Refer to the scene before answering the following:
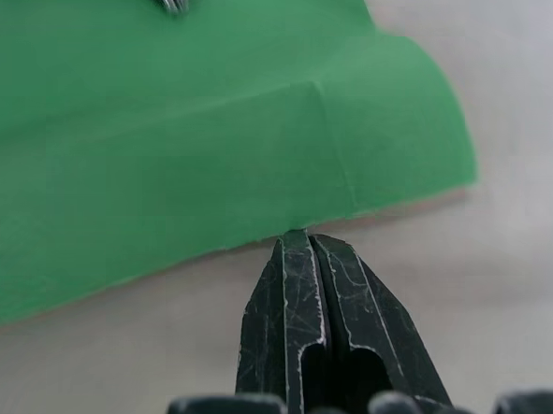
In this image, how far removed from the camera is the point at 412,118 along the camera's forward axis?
0.102m

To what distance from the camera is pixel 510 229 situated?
0.112 meters

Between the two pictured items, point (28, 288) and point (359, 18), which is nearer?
point (28, 288)

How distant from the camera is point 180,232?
99mm

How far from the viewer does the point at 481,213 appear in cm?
11.2

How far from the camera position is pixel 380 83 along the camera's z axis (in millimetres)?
104

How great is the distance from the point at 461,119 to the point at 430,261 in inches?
1.70

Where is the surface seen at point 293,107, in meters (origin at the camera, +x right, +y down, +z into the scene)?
(0.005, -0.028, 0.103)

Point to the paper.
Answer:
(174,117)

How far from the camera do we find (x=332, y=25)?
4.48 inches

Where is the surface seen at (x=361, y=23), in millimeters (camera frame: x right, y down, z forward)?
(28, -59, 115)

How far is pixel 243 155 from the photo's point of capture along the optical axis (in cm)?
10.2

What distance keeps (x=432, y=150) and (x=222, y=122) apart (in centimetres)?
6.0

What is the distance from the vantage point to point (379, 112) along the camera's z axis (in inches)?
4.00

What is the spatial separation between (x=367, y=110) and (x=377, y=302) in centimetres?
5.7
